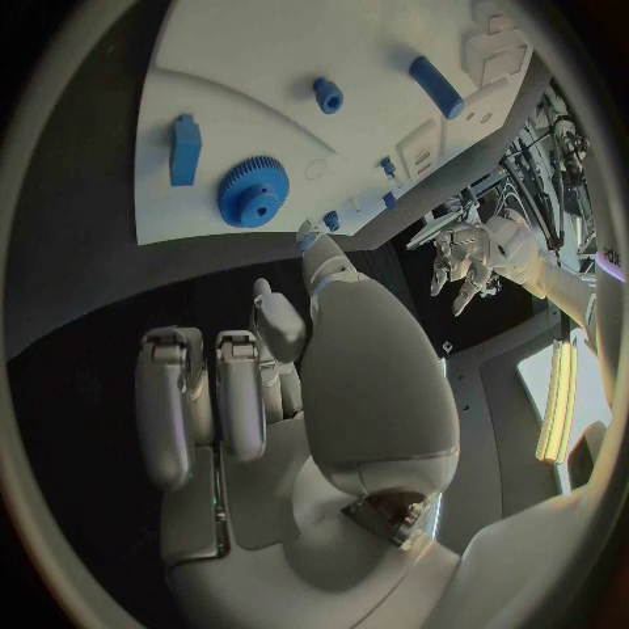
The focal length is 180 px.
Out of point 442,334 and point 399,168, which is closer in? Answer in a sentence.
Point 399,168 is closest.
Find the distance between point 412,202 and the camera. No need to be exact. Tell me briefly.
Roughly 37 centimetres.
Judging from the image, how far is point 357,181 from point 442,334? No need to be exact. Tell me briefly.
~315 centimetres
